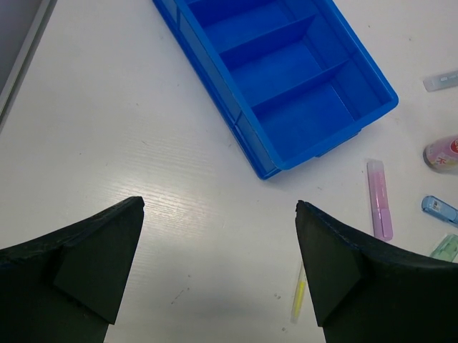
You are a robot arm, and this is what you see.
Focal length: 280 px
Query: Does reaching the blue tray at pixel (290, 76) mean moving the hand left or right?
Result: Right
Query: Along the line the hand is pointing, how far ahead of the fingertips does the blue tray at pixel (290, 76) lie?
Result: 12.2 in
